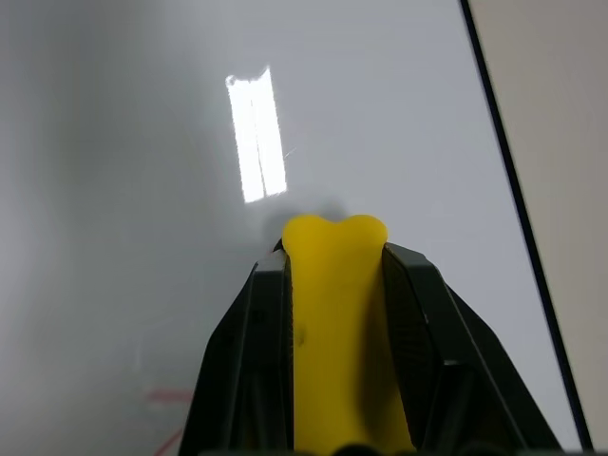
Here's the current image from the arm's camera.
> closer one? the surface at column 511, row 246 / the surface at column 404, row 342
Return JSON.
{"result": "surface at column 404, row 342"}
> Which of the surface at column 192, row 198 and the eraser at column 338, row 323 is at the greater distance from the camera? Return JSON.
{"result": "surface at column 192, row 198"}
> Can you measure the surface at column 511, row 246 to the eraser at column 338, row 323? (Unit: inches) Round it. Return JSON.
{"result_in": 3}
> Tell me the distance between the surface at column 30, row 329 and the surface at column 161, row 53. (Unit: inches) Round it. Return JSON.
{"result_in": 4}
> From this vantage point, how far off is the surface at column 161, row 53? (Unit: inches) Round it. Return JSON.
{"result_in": 5}
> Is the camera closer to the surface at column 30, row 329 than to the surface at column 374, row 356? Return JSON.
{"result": false}
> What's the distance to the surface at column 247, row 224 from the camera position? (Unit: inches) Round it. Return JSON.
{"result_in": 5}
